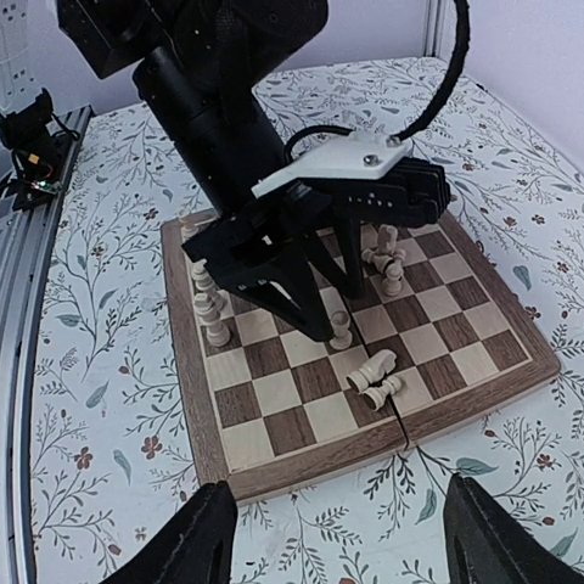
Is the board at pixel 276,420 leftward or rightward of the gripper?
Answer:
left
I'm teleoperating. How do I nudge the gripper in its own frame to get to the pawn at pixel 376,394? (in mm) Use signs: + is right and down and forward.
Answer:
[30, 92, 153]
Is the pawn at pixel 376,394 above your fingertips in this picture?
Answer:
Yes
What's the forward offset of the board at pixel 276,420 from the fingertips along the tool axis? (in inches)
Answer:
5.9
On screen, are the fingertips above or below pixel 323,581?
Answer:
Above
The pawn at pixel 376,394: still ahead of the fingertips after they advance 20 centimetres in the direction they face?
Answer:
No
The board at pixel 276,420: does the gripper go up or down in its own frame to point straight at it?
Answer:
down
